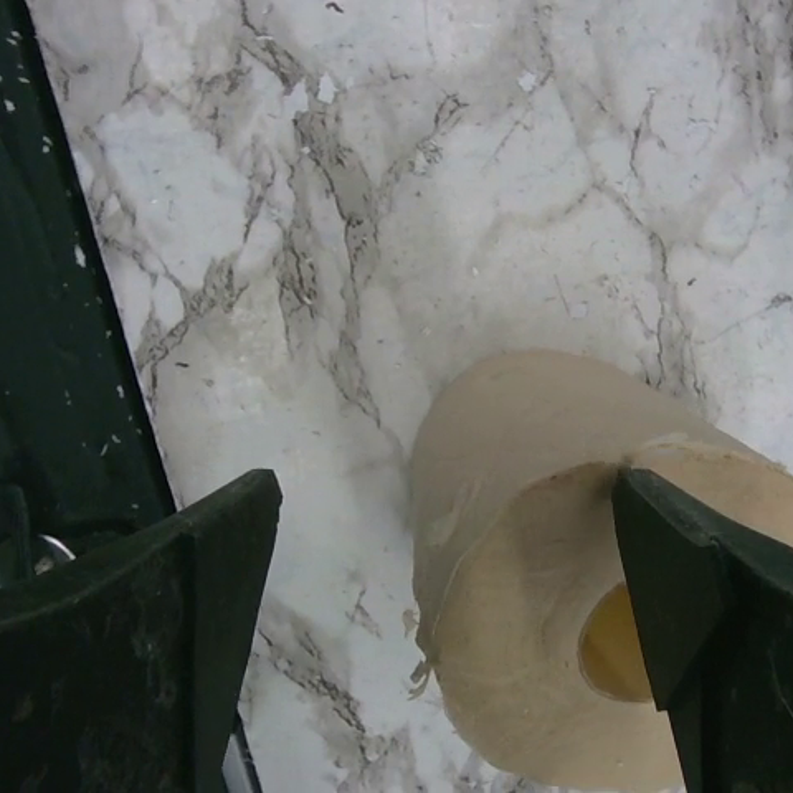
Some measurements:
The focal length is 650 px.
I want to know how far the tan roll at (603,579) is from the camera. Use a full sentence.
The tan roll at (603,579) sits 152 mm from the camera.
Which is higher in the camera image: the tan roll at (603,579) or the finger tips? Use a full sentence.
In the camera image, the finger tips appear higher than the tan roll at (603,579).
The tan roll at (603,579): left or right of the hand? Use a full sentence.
For alignment with the tan roll at (603,579), the direction of travel is right.
